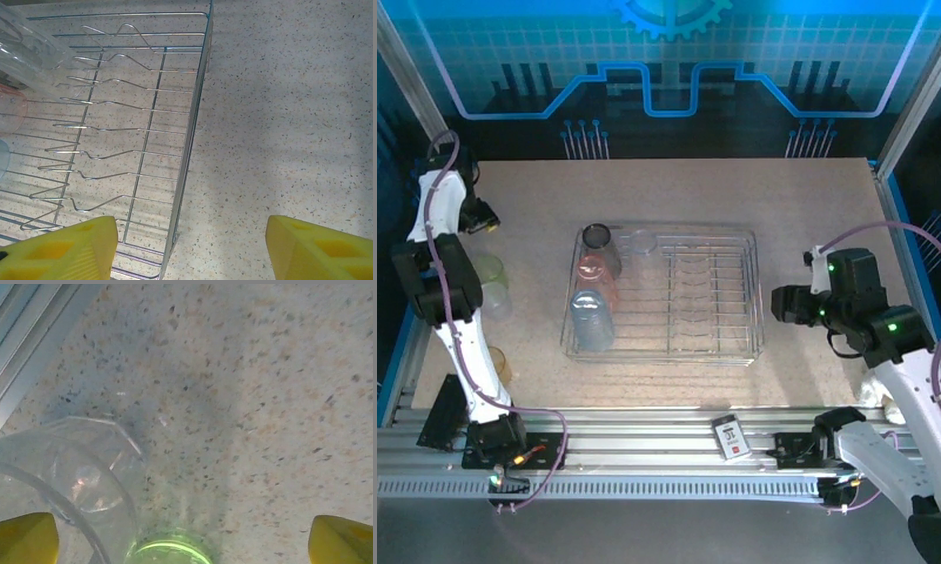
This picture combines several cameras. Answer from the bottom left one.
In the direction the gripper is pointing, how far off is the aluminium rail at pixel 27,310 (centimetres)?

11.8

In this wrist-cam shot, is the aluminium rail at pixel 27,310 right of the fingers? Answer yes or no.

No.

